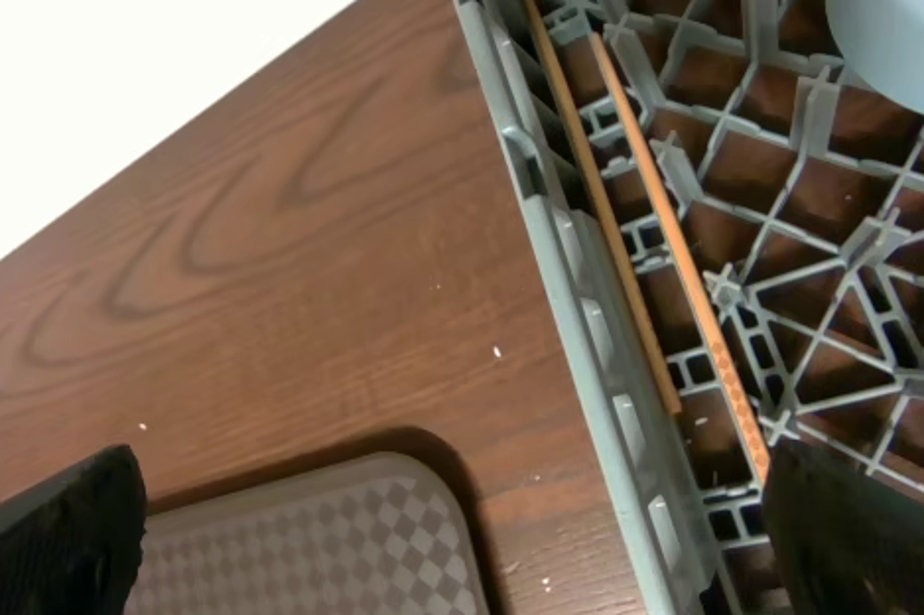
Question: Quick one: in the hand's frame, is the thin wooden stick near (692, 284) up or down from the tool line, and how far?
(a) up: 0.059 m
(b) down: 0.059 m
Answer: b

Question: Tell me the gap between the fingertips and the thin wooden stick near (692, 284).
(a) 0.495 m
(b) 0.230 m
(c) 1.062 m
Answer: b

